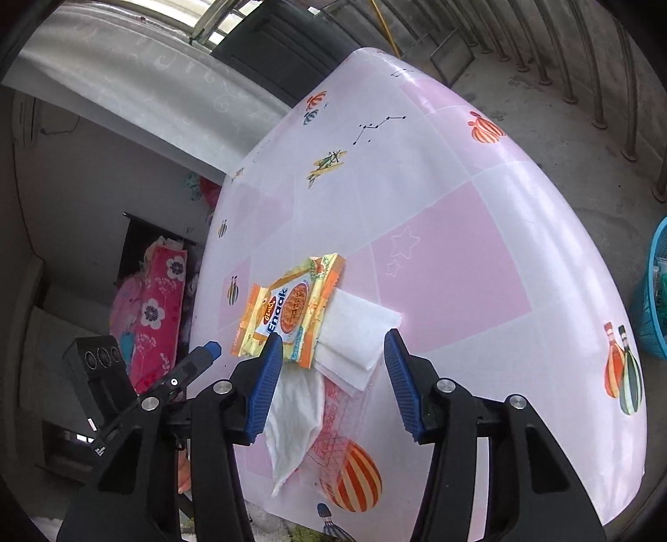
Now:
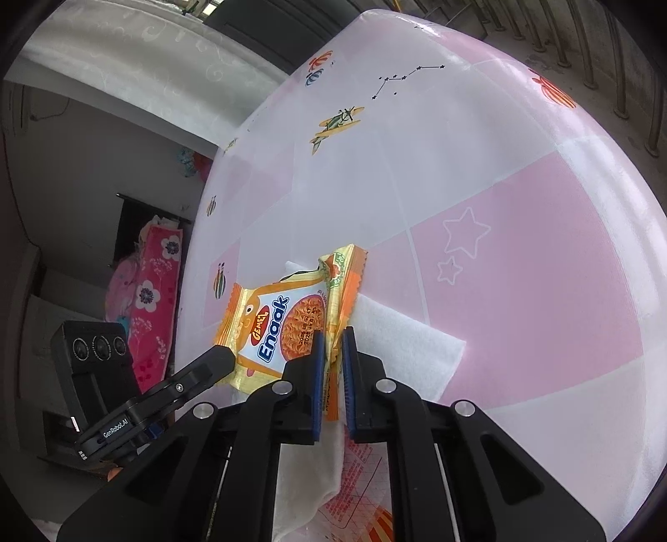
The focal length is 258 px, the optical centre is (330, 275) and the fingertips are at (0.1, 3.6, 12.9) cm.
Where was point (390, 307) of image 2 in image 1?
[356, 295]
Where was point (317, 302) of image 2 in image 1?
[302, 288]
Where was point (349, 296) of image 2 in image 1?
[329, 286]
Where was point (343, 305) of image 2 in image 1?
[323, 292]
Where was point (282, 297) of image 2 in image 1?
[283, 289]
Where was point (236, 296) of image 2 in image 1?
[256, 293]
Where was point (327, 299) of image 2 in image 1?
[310, 287]
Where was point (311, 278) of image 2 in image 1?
[299, 271]
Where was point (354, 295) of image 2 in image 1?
[332, 287]
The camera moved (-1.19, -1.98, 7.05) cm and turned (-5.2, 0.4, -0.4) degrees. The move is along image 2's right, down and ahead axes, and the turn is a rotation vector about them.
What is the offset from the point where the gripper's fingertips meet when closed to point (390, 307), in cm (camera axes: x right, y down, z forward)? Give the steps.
In image 1: (356, 295)
Lens distortion: small
With the camera's turn undone = (356, 295) rotated by (5.2, -0.4, 0.4) degrees = (354, 272)
Disparity in x = 354 - 390 = -36 px
Pixels from centre = 354 - 330 = 24 px
Depth = (focal length * move right - pixels from centre * move ahead) / disparity = (258 * (-1.19) - 24 * 7.05) / (-36) = (-307.02 - 169.2) / (-36) = -476.22 / (-36) = 13.2 cm
Right of the camera = (x - centre x) * depth / focal length = (390 - 330) * 13.2 / 258 = 3.1 cm
Down from the camera = (y - centre y) * depth / focal length = (307 - 275) * 13.2 / 258 = 1.6 cm
Offset = (right, down, depth) - fingertips = (3.1, 1.6, 13.2) - (0.1, 3.6, 12.9) = (3.0, -2.0, 0.3) cm
Between the fingers? no
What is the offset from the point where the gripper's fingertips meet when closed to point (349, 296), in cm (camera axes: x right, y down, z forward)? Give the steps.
In image 1: (329, 286)
Lens distortion: small
With the camera's turn undone = (329, 286) rotated by (5.2, -0.4, 0.4) degrees = (327, 263)
Disparity in y = 263 - 296 = -33 px
Pixels from centre = 263 - 275 = -12 px
Depth = (focal length * move down - pixels from centre * move ahead) / disparity = (258 * (-1.98) - (-12) * 7.05) / (-33) = (-510.84 - (-84.6)) / (-33) = -426.24 / (-33) = 12.9 cm
Right of the camera = (x - centre x) * depth / focal length = (349 - 330) * 12.9 / 258 = 0.9 cm
Down from the camera = (y - centre y) * depth / focal length = (296 - 275) * 12.9 / 258 = 1.1 cm
Offset = (right, down, depth) - fingertips = (0.9, 1.1, 12.9) - (0.1, 3.6, 12.9) = (0.8, -2.5, 0.0) cm
Between the fingers? no
